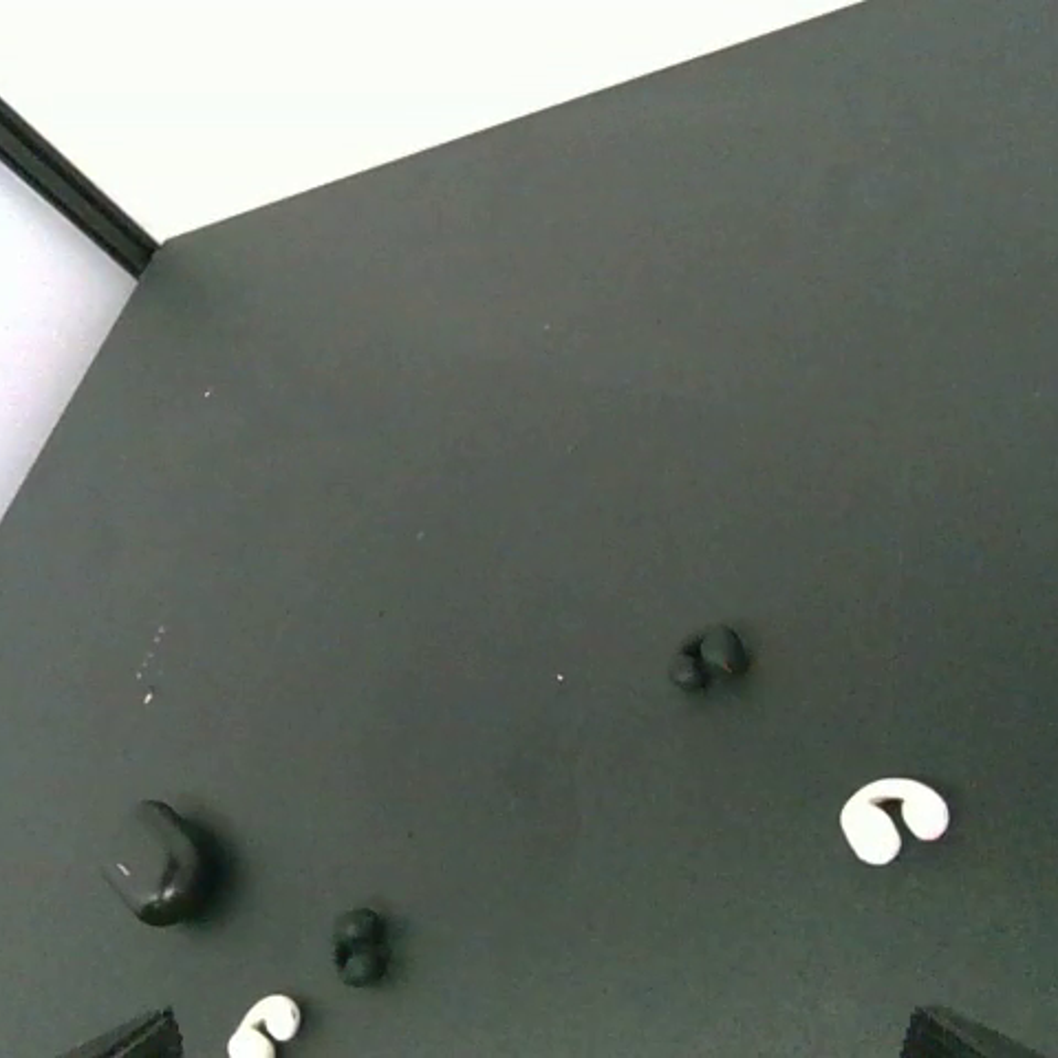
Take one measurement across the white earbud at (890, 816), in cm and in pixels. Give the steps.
Actual span ≈ 2.8 cm
Edge pixels: (846, 839), (937, 794)
Span in the image = √((937 − 846)² + (839 − 794)²) = 102 px
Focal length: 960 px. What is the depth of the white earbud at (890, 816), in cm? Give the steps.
Distance from the camera = focal length × actual span / span in the image = 960 × 2.8 / 102 = 26.4 cm
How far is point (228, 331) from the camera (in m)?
0.669
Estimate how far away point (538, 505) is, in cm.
41.5
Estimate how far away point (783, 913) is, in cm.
27.7
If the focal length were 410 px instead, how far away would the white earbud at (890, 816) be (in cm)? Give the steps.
Distance from the camera = focal length × actual span / span in the image = 410 × 2.8 / 102 = 11.3 cm
